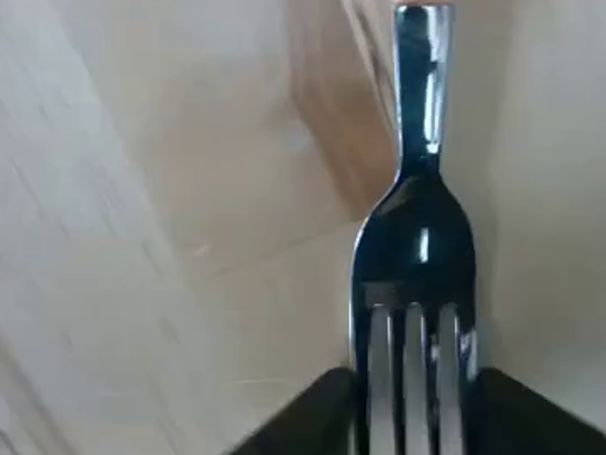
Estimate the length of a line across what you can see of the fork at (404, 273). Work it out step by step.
Actual size ≈ 1.8 cm
Opposite edges: (352, 274), (474, 272)
Apparent size = sqrt((474 - 352)^2 + (274 - 272)^2) = 122 px
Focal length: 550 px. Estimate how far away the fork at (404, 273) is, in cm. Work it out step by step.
Depth = focal length * actual size / apparent size = 550 * 1.8 / 122 = 8.1 cm
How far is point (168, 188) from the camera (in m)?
0.075
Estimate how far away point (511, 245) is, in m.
0.081
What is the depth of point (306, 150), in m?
0.075
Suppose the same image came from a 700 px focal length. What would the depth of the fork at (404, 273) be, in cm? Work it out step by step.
Depth = focal length * actual size / apparent size = 700 * 1.8 / 122 = 10.3 cm
